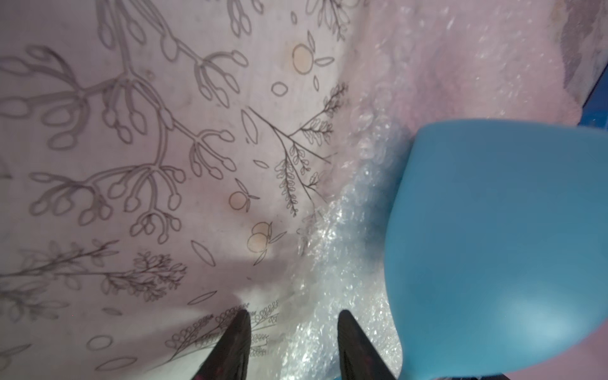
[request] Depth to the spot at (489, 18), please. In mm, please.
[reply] around 123 mm
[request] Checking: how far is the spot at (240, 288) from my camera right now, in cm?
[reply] around 9.2 cm
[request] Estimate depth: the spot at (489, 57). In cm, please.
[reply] around 13.4 cm
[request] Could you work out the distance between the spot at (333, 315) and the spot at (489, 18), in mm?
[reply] around 187 mm
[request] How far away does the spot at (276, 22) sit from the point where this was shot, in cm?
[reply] around 7.0 cm
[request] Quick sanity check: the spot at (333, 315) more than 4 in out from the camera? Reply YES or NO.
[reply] YES
